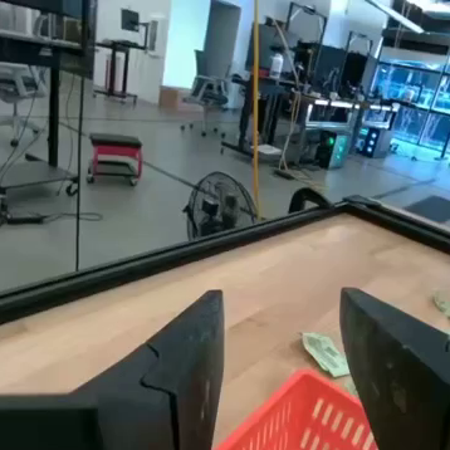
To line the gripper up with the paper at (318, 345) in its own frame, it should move 6.2 centimetres to the right and 17.8 centimetres down.
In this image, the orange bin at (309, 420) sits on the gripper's right.
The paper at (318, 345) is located 29.7 centimetres from the end effector's fingertips.
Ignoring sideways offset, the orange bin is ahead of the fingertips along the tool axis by 10.7 centimetres.
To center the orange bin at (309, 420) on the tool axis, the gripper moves 3.3 centimetres to the right and 14.8 centimetres down.
